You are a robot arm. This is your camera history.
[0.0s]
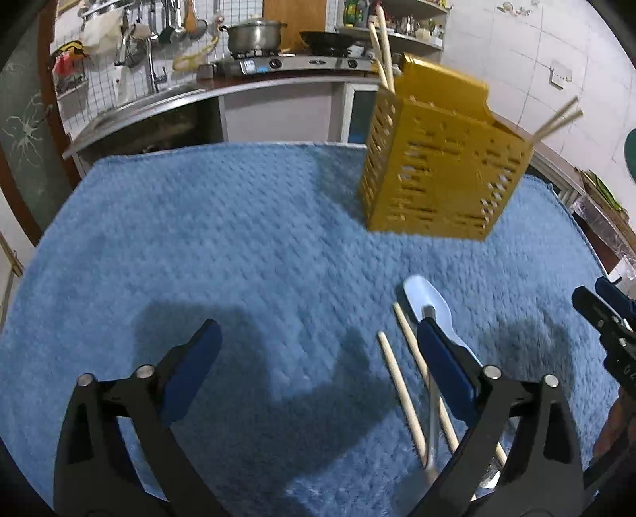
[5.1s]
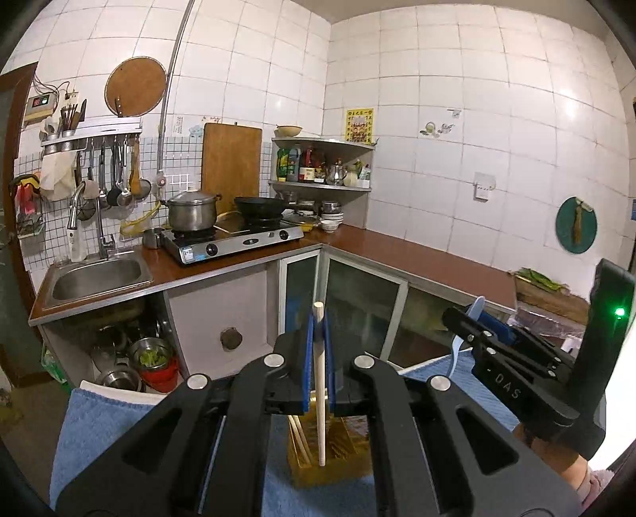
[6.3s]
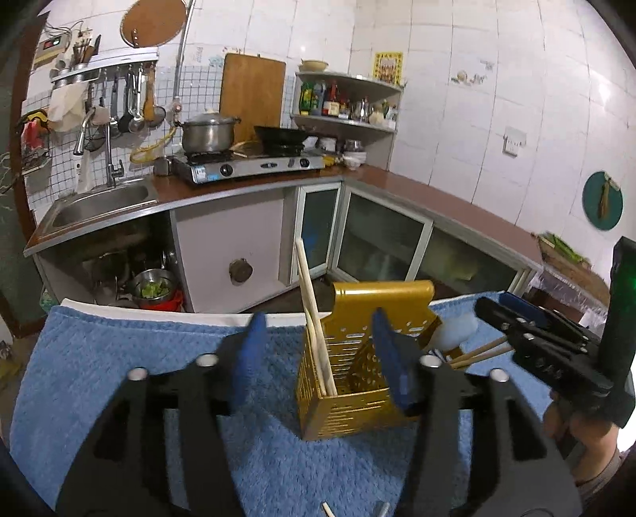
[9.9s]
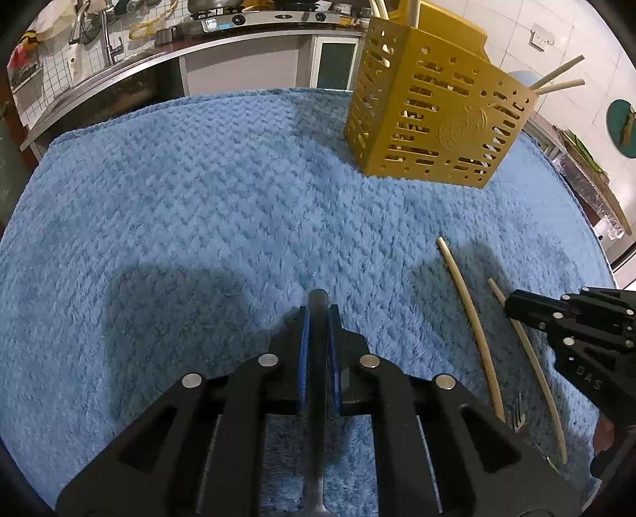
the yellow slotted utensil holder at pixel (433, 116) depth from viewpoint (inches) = 5.8
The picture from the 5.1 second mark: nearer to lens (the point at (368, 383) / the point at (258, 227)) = point at (368, 383)
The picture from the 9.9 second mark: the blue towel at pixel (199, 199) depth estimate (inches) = 6.4
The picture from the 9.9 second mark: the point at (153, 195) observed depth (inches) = 6.4
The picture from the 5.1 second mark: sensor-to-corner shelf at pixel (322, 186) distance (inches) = 64.4
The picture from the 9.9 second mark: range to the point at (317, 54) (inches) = 33.7
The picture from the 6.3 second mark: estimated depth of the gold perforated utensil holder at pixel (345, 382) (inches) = 11.5
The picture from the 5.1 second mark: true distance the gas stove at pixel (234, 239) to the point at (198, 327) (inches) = 17.7
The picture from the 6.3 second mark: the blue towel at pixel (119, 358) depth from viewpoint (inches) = 9.6
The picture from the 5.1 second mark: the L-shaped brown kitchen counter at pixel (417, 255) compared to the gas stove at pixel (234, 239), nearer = gas stove
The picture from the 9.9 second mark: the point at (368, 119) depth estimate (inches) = 6.8
